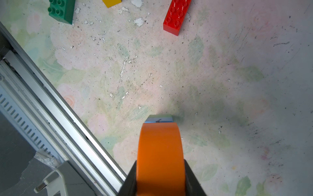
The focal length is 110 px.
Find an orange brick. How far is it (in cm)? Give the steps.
Position in the image: (160, 152)
Edges: (137, 159), (183, 159)
Apparent size = 183 − 137 = 46 px
Actual size ≈ 3.1 cm
Distance = focal length × actual size ÷ apparent size = 110 × 3.1 ÷ 46 = 7.4 cm
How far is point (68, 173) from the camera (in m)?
0.245
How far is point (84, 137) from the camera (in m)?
0.255
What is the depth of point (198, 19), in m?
0.218
